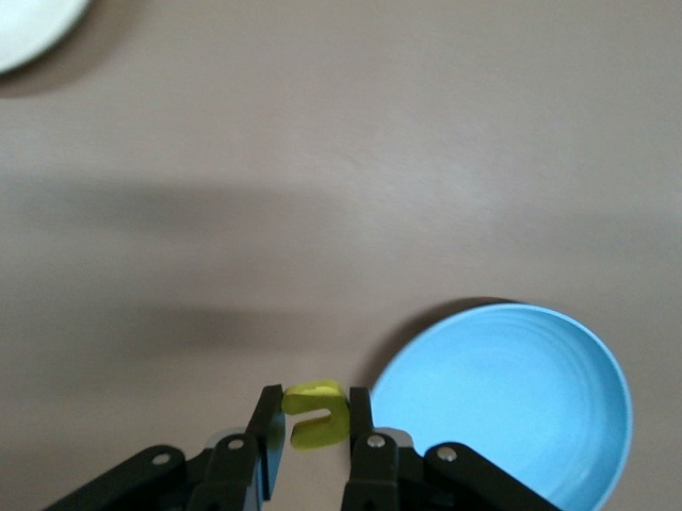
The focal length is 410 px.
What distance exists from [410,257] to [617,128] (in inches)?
6.80

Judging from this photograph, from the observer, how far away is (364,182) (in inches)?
10.86

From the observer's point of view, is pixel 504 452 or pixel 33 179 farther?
pixel 504 452

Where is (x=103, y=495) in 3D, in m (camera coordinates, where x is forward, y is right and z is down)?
(0.094, -0.055, 0.055)

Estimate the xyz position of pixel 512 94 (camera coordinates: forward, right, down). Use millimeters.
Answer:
(278, 114, -111)

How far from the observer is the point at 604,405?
300 mm

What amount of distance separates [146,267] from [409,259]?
0.176 meters

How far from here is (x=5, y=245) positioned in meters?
0.258

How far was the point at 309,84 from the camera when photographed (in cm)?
26.4

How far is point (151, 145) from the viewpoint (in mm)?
259

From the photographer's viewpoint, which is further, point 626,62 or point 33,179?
point 626,62

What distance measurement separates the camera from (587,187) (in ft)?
0.958

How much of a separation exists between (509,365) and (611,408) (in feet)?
0.264

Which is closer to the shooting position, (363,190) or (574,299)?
(363,190)

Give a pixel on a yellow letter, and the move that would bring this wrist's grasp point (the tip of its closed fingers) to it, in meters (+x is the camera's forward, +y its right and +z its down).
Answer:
(335, 417), offset (-0.013, 0.008, -0.001)

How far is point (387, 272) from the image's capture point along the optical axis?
0.285 meters

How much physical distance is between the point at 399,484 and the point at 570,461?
0.920ft

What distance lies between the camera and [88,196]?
0.259 meters
